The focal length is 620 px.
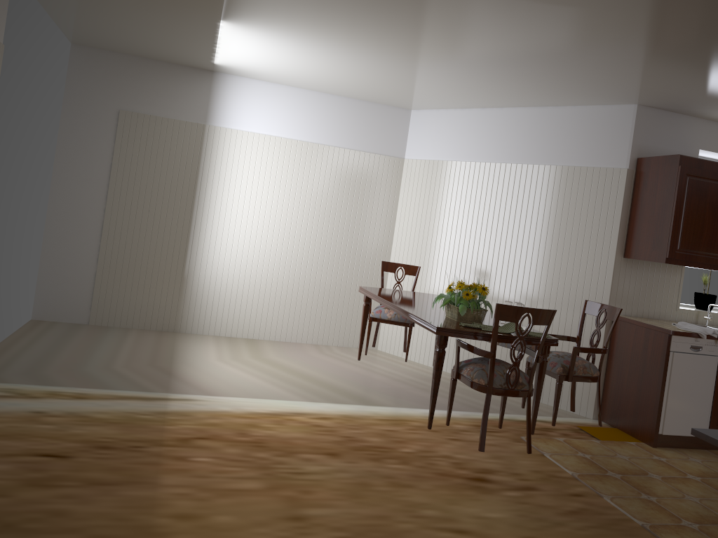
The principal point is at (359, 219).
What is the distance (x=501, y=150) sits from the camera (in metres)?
5.54

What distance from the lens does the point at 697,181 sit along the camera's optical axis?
439 centimetres

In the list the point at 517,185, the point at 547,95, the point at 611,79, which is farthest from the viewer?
the point at 517,185

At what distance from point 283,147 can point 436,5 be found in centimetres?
291

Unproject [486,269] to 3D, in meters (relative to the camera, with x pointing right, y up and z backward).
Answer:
(1.14, -0.44, -5.51)

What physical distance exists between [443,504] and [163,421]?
160cm

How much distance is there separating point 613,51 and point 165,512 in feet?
10.9

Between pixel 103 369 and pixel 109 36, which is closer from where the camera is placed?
pixel 103 369

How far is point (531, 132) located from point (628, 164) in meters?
0.88

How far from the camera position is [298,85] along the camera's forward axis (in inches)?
230

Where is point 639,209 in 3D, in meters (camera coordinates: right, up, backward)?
(2.12, 0.08, -4.69)

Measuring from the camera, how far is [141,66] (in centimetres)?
560

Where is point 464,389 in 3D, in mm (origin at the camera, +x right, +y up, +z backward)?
(875, -1409, -5141)

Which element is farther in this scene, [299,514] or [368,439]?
[368,439]

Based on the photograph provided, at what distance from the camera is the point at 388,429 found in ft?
12.6

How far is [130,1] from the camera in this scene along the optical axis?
3.99 metres

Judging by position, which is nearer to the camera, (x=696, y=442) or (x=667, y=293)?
(x=696, y=442)

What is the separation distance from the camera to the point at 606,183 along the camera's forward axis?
4869 mm

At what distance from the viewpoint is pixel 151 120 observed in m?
5.63

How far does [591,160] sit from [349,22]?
2380 mm

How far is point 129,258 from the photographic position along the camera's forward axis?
5616mm

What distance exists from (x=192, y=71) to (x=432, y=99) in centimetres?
222

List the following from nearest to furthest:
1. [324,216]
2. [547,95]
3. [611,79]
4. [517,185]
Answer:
[611,79]
[547,95]
[517,185]
[324,216]
